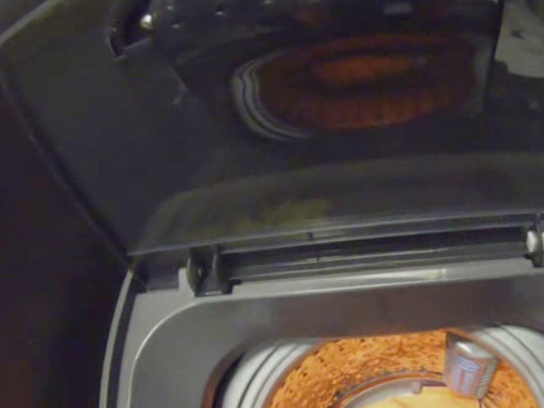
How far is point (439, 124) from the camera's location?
19.4cm

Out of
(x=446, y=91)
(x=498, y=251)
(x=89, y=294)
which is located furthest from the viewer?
(x=89, y=294)

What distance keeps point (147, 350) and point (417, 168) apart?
0.760ft

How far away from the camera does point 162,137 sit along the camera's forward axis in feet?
0.754

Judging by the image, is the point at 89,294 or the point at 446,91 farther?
the point at 89,294

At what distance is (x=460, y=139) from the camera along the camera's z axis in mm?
197

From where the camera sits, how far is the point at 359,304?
241 millimetres

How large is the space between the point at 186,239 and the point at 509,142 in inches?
8.59

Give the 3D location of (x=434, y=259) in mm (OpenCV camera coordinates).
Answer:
(96, 37, 226)

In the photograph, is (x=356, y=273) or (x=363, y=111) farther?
(x=356, y=273)

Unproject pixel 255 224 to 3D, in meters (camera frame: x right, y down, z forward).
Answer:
(-0.011, 0.014, 0.264)

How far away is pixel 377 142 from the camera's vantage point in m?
0.210

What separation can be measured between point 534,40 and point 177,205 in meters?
0.229

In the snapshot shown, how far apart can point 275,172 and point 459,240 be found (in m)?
0.121

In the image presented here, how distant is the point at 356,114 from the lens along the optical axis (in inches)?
7.92

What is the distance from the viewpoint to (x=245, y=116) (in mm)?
213

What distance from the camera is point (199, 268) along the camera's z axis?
285 mm

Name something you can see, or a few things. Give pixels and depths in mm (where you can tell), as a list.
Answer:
- top-loading washing machine (165, 355): 276 mm
- drum (334, 382)
